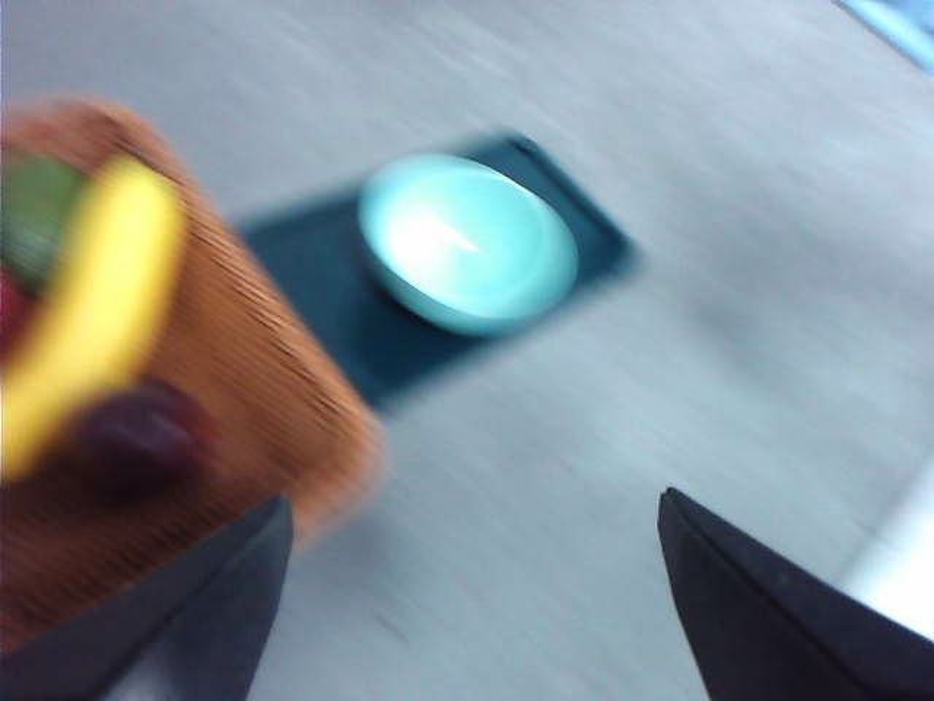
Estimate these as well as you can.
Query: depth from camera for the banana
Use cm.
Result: 31.2 cm
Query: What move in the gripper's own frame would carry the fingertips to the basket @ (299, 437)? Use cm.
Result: left by 9.2 cm, then down by 8.9 cm, then forward by 19.7 cm
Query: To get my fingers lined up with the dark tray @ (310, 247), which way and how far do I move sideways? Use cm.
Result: left by 11.3 cm
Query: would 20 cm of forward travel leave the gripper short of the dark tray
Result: yep
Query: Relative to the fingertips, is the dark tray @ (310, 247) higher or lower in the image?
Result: higher
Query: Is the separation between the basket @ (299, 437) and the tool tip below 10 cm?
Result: nope
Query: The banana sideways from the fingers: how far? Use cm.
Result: left by 18.6 cm
